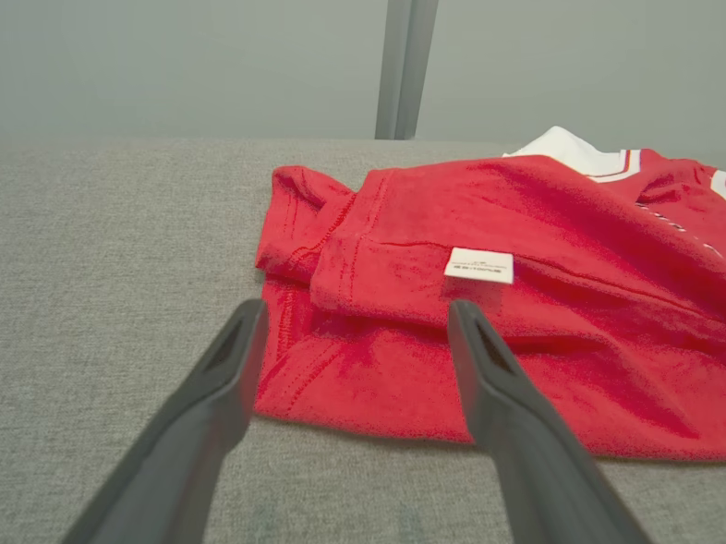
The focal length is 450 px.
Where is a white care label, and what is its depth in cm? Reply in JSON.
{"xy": [473, 264], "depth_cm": 18.4}
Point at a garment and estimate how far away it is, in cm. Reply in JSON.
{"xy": [719, 335], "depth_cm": 19.2}
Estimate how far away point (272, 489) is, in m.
0.15
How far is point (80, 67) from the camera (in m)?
0.59
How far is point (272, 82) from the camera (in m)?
0.64
